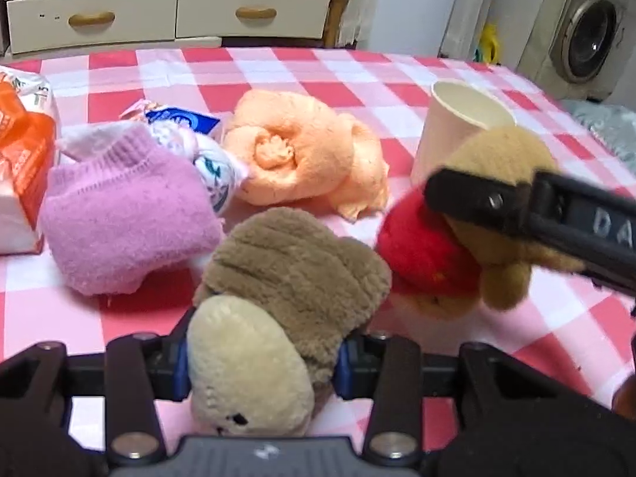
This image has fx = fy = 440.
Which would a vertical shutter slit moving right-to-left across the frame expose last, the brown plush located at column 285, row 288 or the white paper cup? The brown plush.
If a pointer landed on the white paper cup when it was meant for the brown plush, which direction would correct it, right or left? Left.
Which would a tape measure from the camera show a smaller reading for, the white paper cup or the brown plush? The brown plush.
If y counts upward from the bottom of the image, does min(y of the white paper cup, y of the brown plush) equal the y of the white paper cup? No.
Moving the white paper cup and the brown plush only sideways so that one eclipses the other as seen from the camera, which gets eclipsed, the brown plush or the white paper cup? The white paper cup.
